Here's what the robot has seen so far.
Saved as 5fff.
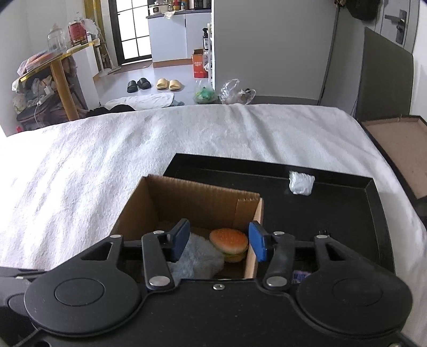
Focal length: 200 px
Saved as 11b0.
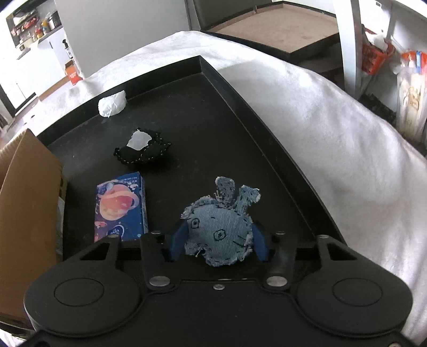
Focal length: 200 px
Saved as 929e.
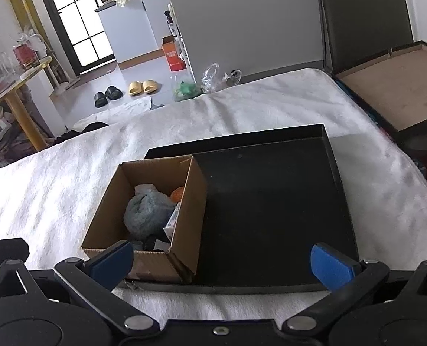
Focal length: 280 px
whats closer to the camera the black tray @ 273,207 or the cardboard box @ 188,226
The cardboard box.
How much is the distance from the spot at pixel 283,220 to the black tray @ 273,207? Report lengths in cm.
3.5 cm.
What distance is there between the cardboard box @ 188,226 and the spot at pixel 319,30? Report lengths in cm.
172.9 cm.
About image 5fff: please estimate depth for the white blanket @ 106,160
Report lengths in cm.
42.5 cm.
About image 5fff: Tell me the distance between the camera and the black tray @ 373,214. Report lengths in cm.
29.0 cm.
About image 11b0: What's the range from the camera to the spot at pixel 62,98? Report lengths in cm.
39.8 cm.
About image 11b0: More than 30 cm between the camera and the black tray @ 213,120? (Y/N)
N.
